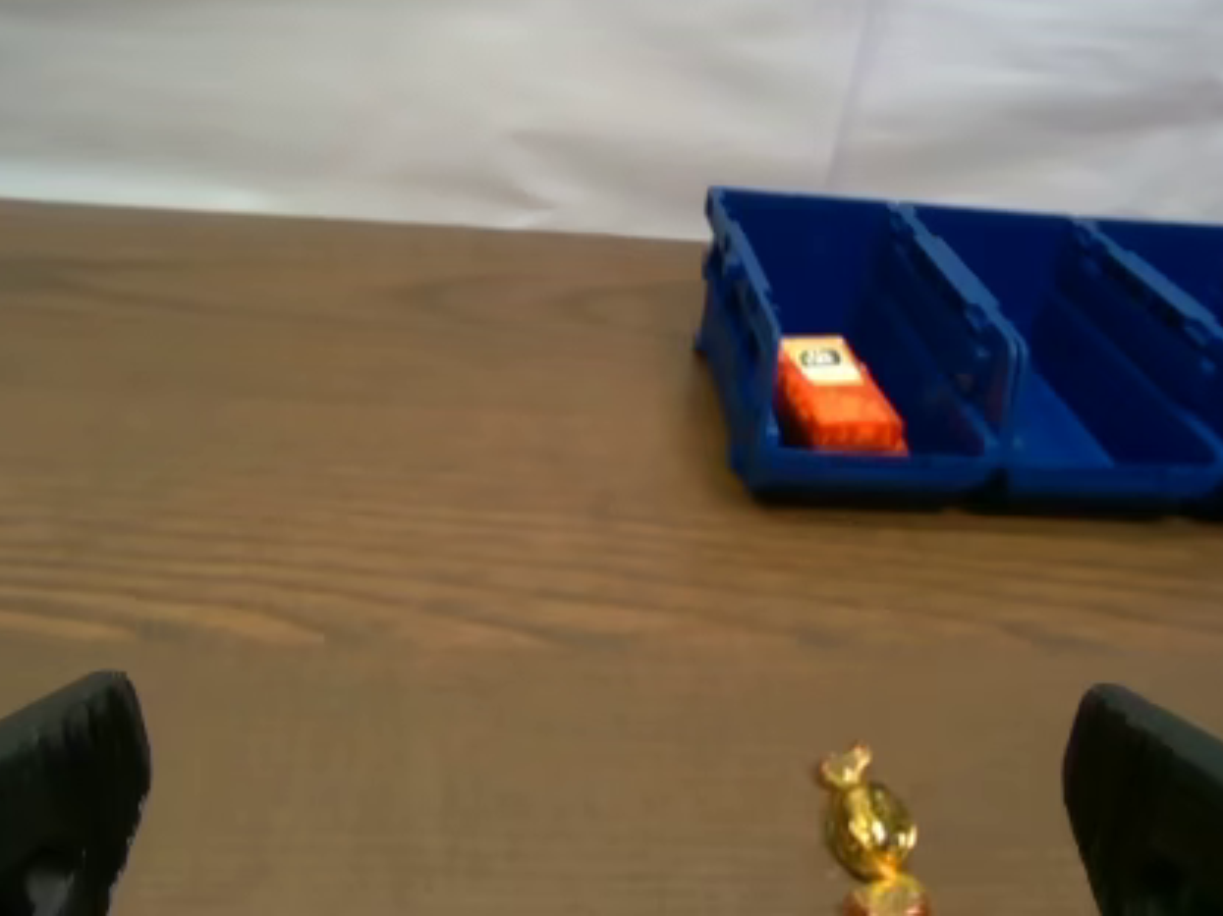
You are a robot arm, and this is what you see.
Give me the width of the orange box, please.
Around 43mm, I'd say.
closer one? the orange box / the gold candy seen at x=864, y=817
That would be the gold candy.
